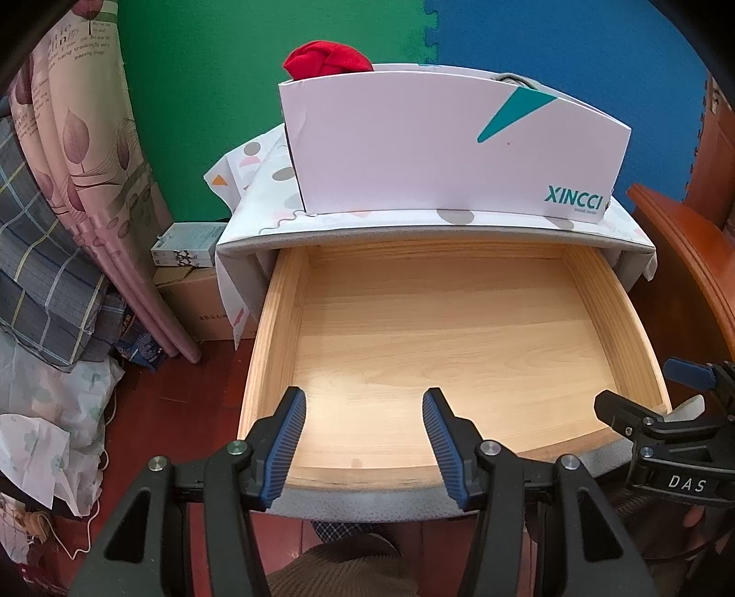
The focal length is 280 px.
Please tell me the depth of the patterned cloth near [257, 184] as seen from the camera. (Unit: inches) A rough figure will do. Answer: 11 inches
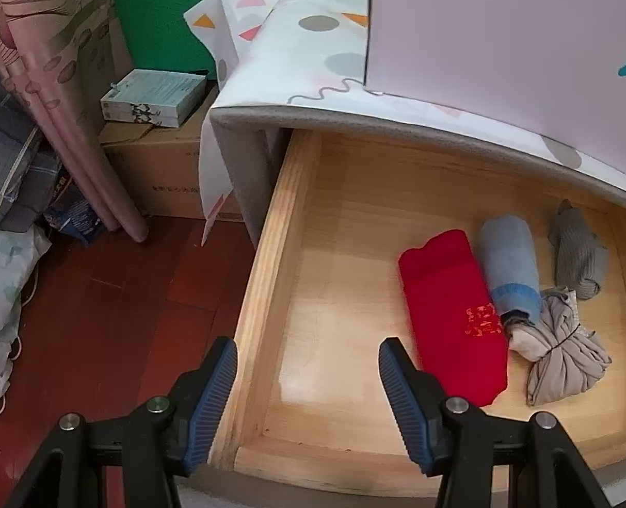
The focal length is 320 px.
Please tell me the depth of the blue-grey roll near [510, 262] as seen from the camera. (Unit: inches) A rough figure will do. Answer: 8 inches
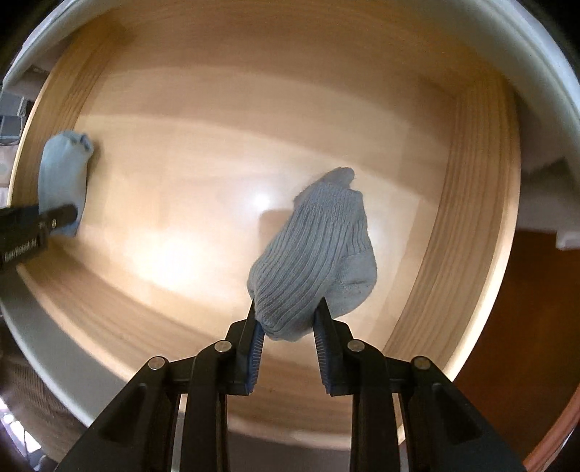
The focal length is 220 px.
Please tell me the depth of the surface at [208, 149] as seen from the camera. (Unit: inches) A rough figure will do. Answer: 6 inches
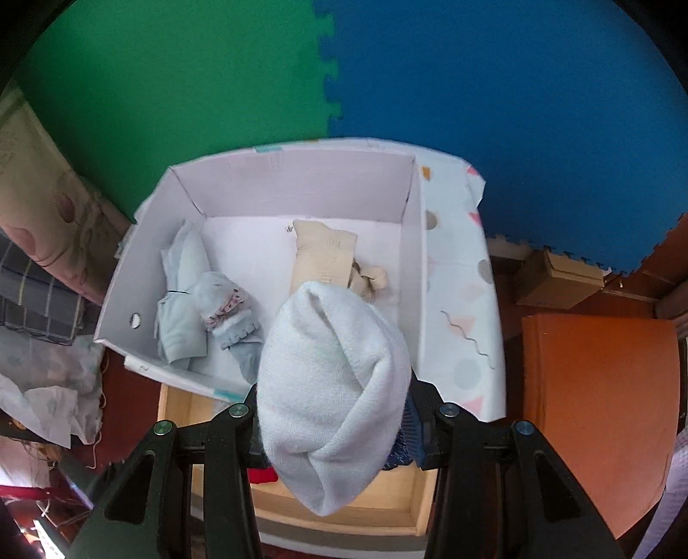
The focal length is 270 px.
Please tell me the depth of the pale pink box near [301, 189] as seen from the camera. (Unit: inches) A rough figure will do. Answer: 12 inches
